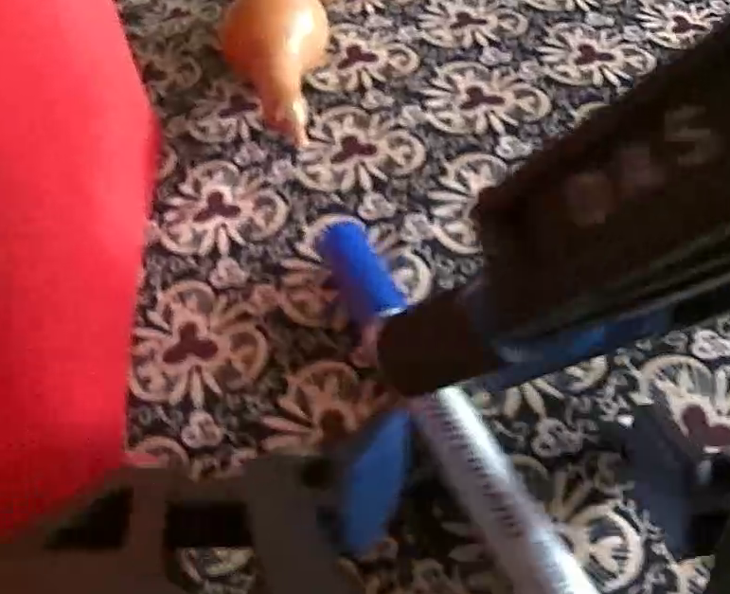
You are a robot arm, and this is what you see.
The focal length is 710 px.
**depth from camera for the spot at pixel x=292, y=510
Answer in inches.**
3.5 in, roughly.

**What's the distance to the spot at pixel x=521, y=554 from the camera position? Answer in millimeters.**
Its depth is about 125 mm.

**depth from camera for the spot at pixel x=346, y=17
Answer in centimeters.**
It's about 27.3 cm away.

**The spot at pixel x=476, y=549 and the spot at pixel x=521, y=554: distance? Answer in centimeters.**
I get 2.3 cm.

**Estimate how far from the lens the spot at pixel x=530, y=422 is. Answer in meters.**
0.161 m.

